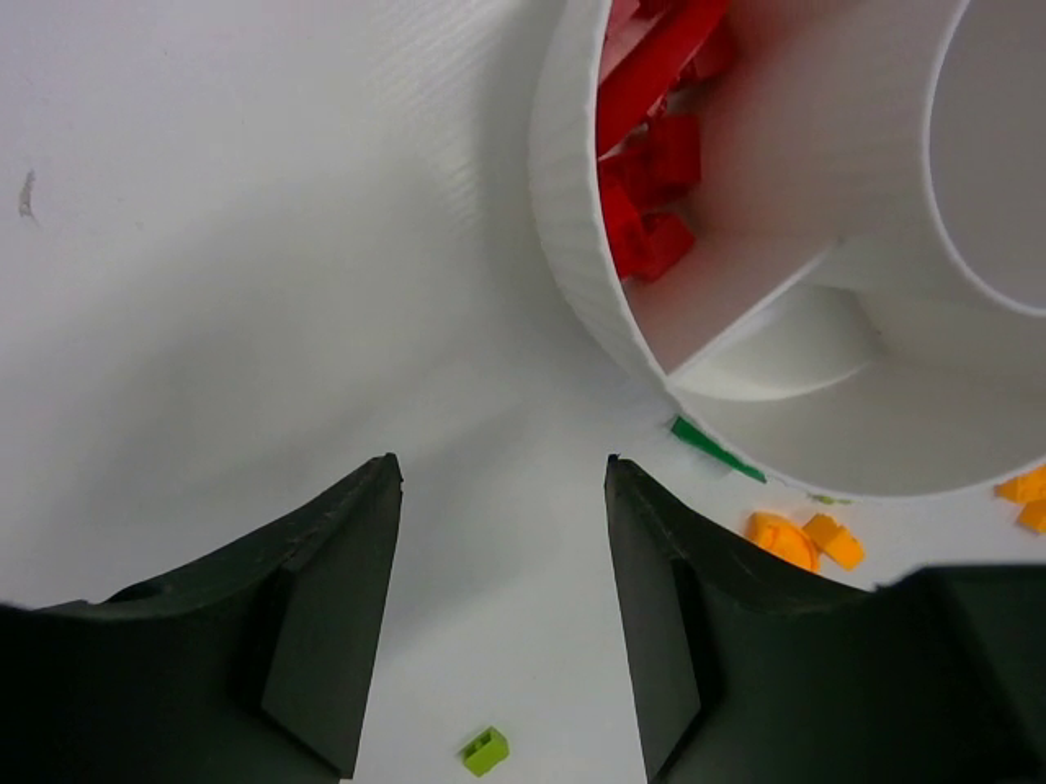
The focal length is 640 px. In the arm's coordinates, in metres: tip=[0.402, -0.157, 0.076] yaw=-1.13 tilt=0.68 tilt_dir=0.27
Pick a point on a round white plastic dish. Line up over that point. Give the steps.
Round white plastic dish: at (858, 379)
Spot straight below the gripper: (481, 409)
Offset right in the image ≈ 0.117 m
Offset up in the image ≈ 0.011 m
Image right, in the arm's axes = (cos(yaw), sin(yaw)) = (cos(-1.13), sin(-1.13)) = (0.427, -0.904)
Image up, in the arm's axes = (-sin(yaw), cos(yaw)) = (0.904, 0.427)
Move = offset right · image right + offset up · image up = 0.117 · (0.427, -0.904) + 0.011 · (0.904, 0.427) = (0.060, -0.101) m
New position = tip + move = (0.402, -0.157) + (0.060, -0.101) = (0.462, -0.258) m
Length of the move = √(0.060² + (-0.101)²) = 0.117 m
Lined up to begin with (within 0.02 m)? 0.117 ≥ 0.02, so no
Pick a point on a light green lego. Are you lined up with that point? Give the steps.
Light green lego: at (487, 750)
Spot straight below the gripper: (481, 409)
Offset right in the image ≈ 0.000 m
Offset up in the image ≈ -0.136 m
Image right, in the arm's axes = (cos(yaw), sin(yaw)) = (cos(-1.13), sin(-1.13)) = (0.427, -0.904)
Image up, in the arm's axes = (-sin(yaw), cos(yaw)) = (0.904, 0.427)
Move = offset right · image right + offset up · image up = 0.000 · (0.427, -0.904) + (-0.136) · (0.904, 0.427) = (-0.123, -0.058) m
New position = tip + move = (0.402, -0.157) + (-0.123, -0.058) = (0.279, -0.215) m
Length of the move = √((-0.123)² + (-0.058)²) = 0.136 m
Lined up (within 0.02 m)? 0.136 ≥ 0.02, so no
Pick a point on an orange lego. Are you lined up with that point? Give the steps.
Orange lego: at (834, 539)
Spot straight below the gripper: (481, 409)
Offset right in the image ≈ 0.130 m
Offset up in the image ≈ -0.053 m
Image right, in the arm's axes = (cos(yaw), sin(yaw)) = (cos(-1.13), sin(-1.13)) = (0.427, -0.904)
Image up, in the arm's axes = (-sin(yaw), cos(yaw)) = (0.904, 0.427)
Move = offset right · image right + offset up · image up = 0.130 · (0.427, -0.904) + (-0.053) · (0.904, 0.427) = (0.008, -0.140) m
New position = tip + move = (0.402, -0.157) + (0.008, -0.140) = (0.410, -0.297) m
Length of the move = √(0.008² + (-0.140)²) = 0.140 m
Lined up (within 0.02 m)? 0.140 ≥ 0.02, so no
